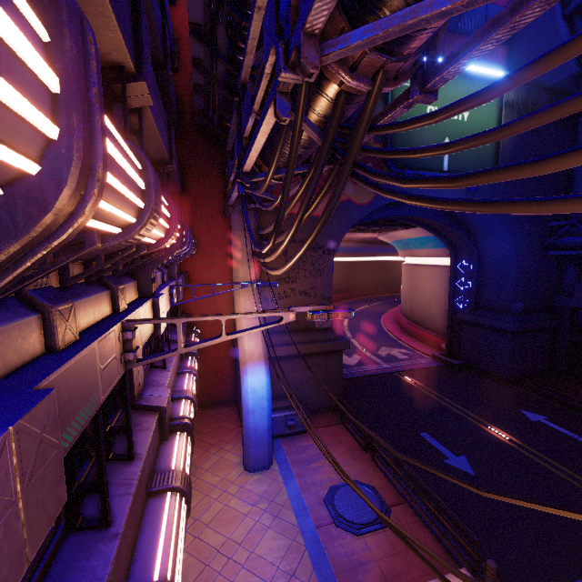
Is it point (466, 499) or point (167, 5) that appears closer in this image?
point (466, 499)

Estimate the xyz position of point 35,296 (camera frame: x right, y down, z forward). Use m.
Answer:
(-2.11, 0.05, 2.39)

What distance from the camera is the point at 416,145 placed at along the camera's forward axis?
15695mm

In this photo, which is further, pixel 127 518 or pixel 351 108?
pixel 351 108

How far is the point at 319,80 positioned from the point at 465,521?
13.0 metres

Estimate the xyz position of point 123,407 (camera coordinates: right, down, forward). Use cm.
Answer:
(-321, 224, 557)

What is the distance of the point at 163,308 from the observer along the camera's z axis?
6.20m

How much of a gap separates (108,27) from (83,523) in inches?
252

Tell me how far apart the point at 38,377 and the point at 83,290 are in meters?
1.79

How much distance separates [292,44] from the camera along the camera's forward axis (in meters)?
3.23

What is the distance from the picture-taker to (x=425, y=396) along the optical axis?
18.1 meters

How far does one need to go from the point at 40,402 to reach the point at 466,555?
35.4 feet

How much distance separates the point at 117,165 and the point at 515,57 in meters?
28.1

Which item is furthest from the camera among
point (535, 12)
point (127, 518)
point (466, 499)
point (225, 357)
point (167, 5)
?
point (225, 357)

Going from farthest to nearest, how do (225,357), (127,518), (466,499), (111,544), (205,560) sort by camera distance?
(225,357), (466,499), (205,560), (127,518), (111,544)

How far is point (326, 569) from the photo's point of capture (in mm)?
7922

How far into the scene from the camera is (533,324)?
1955cm

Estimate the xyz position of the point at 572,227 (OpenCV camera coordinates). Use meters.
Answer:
(18.66, -4.19, 19.30)

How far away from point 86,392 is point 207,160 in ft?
49.8

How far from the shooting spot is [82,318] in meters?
3.20

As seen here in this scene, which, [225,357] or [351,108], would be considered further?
[225,357]

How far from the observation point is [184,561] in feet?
26.9

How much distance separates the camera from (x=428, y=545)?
859 centimetres
